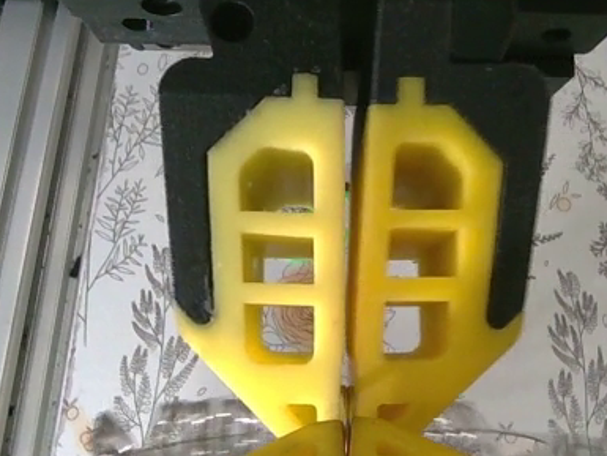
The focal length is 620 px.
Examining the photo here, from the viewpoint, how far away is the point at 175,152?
3.53 inches

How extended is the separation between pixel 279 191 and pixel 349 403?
3.6cm

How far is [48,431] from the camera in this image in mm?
292

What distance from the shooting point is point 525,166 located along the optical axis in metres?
0.089

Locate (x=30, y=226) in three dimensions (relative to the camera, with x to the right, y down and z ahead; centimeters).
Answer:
(-13.6, -0.1, 31.4)

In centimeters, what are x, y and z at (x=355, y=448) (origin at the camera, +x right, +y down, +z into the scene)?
(0.7, 2.9, 8.0)

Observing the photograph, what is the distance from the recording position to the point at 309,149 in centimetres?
8.9

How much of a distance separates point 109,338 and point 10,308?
5.2 cm

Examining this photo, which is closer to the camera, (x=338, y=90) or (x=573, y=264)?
(x=338, y=90)

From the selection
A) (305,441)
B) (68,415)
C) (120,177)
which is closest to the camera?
(305,441)

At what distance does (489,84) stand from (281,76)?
30 millimetres

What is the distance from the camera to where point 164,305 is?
300mm

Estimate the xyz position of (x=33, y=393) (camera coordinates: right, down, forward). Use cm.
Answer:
(-12.5, 7.7, 29.4)

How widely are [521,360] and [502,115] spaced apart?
0.232m

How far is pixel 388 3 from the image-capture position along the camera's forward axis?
0.084 meters

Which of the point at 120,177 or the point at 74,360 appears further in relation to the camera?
the point at 120,177

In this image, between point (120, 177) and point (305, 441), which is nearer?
point (305, 441)

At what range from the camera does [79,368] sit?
0.961 ft

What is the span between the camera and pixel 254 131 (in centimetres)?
8.9

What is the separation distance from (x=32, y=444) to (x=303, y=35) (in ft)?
0.869

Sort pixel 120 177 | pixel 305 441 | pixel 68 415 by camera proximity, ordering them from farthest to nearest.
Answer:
pixel 120 177, pixel 68 415, pixel 305 441

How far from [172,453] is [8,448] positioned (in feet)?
0.247

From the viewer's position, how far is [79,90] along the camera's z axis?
13.29 inches
